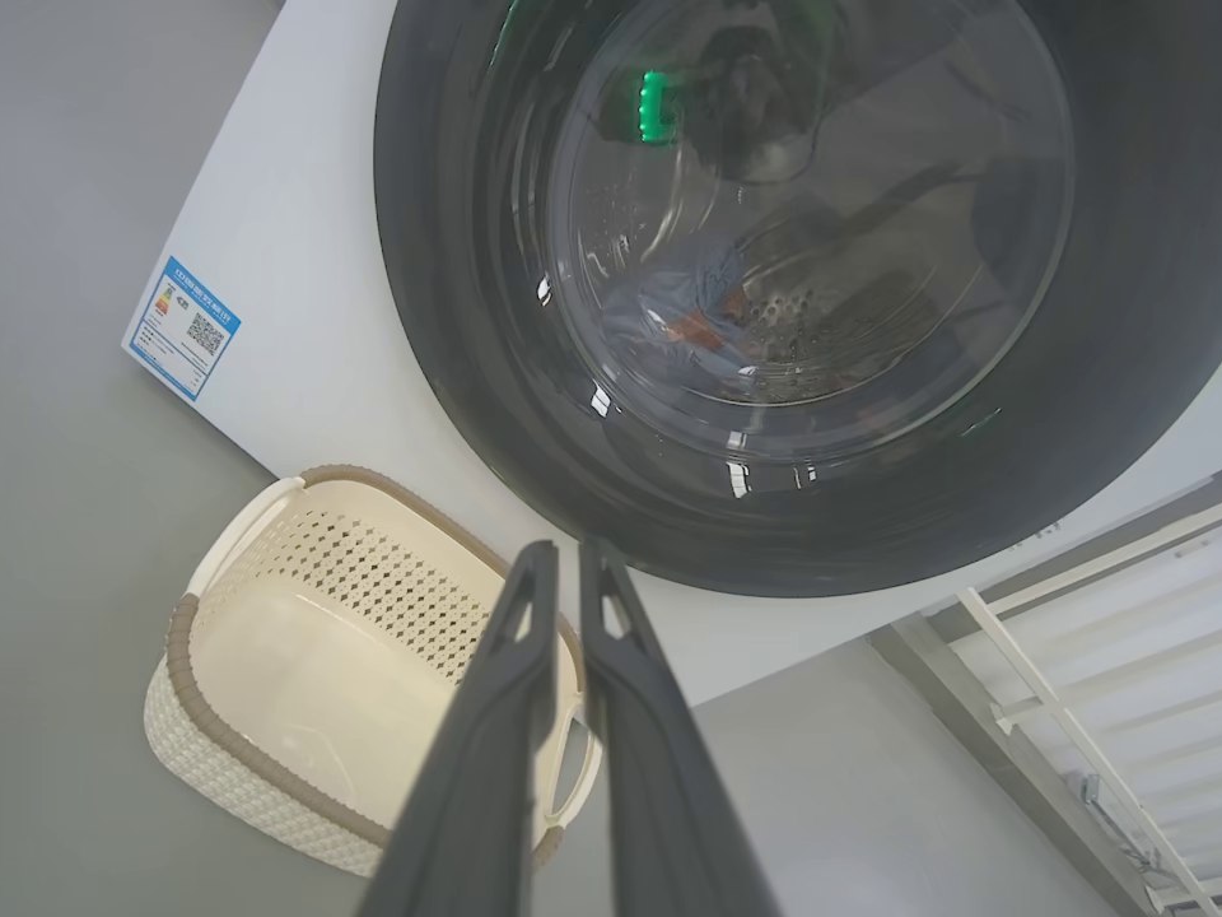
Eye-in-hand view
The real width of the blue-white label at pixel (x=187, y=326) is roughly 73 millimetres.
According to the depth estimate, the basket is 551 millimetres from the camera.
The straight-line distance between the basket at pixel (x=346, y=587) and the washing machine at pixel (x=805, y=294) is 443 millimetres.
